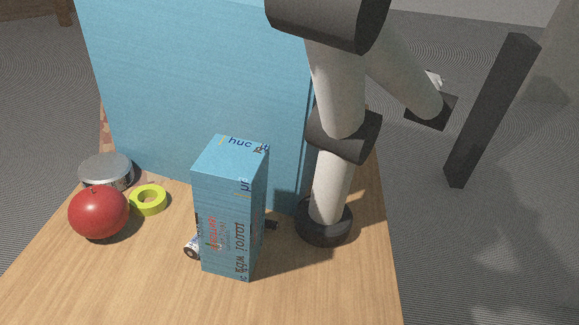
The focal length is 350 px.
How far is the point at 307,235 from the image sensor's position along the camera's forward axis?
53.7 centimetres

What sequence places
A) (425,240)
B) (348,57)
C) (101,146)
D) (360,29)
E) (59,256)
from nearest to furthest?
(360,29)
(348,57)
(59,256)
(101,146)
(425,240)

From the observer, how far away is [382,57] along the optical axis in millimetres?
340

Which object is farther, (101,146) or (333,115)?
(101,146)

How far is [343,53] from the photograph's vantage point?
0.955ft

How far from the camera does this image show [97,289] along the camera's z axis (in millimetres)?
460

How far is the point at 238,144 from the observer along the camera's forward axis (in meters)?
0.418

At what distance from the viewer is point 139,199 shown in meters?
0.580

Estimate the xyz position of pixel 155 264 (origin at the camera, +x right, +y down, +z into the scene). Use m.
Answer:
(-0.192, 0.146, 0.498)

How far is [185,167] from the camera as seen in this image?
1.986 feet

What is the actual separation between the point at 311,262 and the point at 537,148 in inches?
94.15

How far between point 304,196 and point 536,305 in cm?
131.7

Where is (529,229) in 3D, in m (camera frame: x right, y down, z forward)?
(1.179, 0.329, 1.705)

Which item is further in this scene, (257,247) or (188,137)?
(188,137)

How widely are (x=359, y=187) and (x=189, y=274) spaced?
34.5 cm

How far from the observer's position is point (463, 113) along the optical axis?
2569mm

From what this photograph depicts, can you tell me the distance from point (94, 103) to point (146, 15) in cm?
207.0

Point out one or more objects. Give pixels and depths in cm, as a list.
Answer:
- can (106, 170): 58.7 cm
- box (230, 204): 39.5 cm
